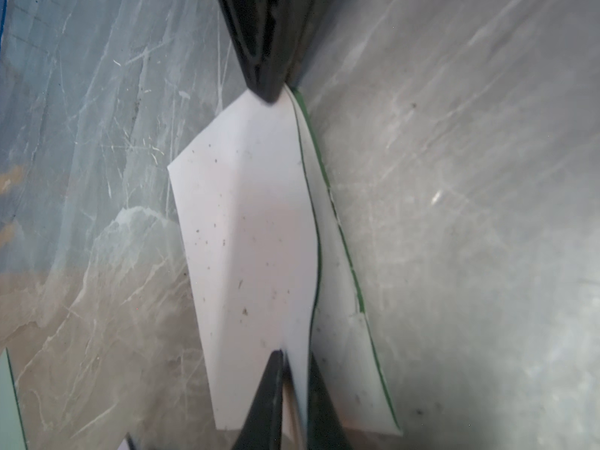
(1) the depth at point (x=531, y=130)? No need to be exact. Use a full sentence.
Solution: Measured from the camera, point (x=531, y=130) is 0.07 m away.
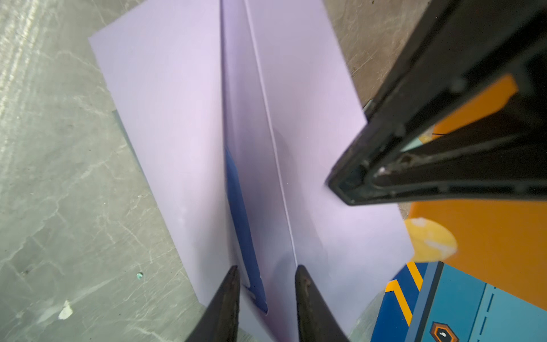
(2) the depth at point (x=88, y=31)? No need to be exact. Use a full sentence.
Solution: Measured from the camera, point (x=88, y=31) is 0.12 m away.
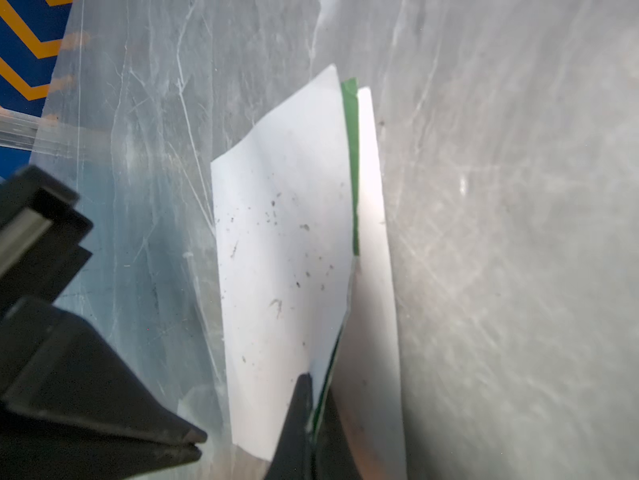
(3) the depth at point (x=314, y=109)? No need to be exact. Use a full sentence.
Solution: Measured from the camera, point (x=314, y=109) is 0.10 m away.
